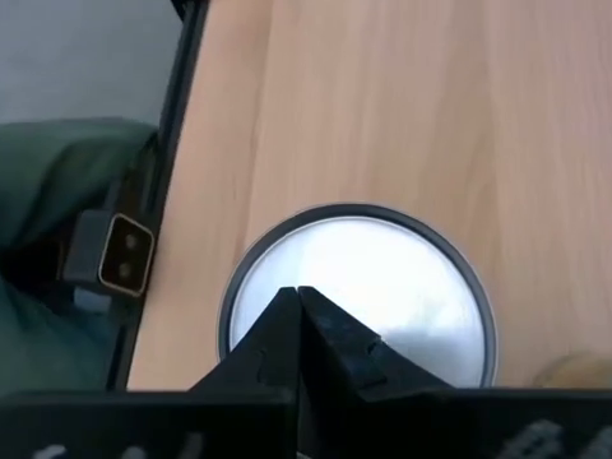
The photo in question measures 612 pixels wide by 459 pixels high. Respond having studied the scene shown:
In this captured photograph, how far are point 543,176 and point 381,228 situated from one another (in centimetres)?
12.9

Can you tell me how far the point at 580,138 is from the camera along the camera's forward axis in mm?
212

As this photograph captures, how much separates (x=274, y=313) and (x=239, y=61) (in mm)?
276

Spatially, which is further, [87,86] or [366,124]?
[87,86]

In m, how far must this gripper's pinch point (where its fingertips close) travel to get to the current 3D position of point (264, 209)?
0.120

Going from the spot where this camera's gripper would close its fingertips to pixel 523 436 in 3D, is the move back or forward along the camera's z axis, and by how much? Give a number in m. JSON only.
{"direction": "back", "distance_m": 0.071}

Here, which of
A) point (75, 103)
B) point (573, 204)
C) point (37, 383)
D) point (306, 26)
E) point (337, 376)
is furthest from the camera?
point (75, 103)

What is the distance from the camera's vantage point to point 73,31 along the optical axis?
4.895 feet

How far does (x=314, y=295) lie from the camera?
0.328 ft

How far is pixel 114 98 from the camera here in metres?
1.349

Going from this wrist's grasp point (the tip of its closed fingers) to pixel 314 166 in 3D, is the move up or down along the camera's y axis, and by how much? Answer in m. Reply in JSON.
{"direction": "up", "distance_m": 0.054}

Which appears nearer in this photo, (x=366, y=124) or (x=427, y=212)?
(x=427, y=212)

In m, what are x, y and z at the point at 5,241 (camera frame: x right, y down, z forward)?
(-0.390, 0.016, 0.495)

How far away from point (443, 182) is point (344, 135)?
0.188 feet

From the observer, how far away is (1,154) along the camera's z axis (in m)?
0.499

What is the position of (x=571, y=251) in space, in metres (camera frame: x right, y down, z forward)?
(0.118, 0.010, 0.196)

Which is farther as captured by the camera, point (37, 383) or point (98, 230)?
point (37, 383)

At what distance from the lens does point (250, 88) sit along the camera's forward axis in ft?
1.004

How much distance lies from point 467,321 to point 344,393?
5.6 cm

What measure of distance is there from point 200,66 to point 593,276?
28.7 cm

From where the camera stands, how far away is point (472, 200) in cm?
20.9

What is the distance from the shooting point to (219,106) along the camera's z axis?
0.305 metres

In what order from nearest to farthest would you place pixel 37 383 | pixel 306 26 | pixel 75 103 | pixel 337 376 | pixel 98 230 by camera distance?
pixel 337 376 → pixel 98 230 → pixel 306 26 → pixel 37 383 → pixel 75 103

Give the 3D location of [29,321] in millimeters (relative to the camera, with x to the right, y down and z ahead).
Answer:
(-343, 115, 476)

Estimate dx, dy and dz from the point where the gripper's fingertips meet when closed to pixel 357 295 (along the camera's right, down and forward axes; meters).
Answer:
(0.015, -0.001, 0.006)

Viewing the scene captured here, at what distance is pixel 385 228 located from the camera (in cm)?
12.0

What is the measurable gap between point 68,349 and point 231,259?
0.343m
